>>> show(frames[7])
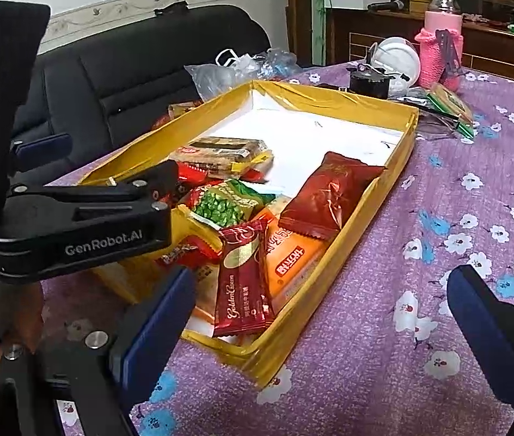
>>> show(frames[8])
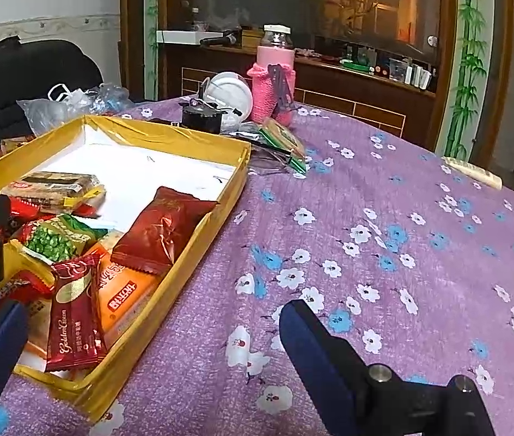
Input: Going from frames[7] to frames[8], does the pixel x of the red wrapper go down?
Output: yes
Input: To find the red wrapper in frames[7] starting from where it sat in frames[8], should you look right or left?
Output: right
